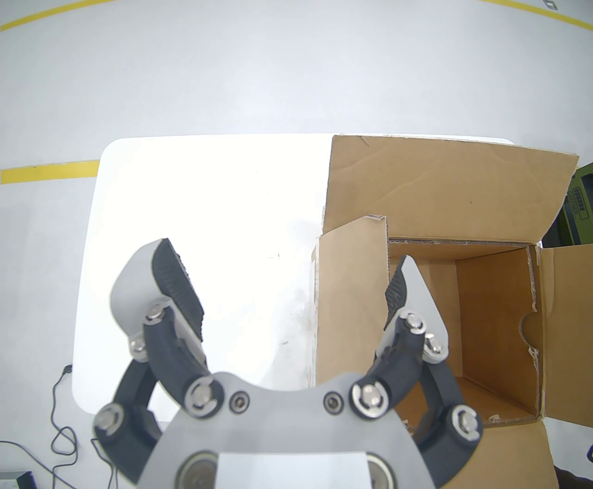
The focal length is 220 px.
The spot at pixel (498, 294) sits 33cm from the camera.
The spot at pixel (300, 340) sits 42cm from the camera.
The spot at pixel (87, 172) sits 118cm from the camera.
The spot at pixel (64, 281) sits 106cm from the camera.
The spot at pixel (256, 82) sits 123cm from the camera.
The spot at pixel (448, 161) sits 23cm from the camera.
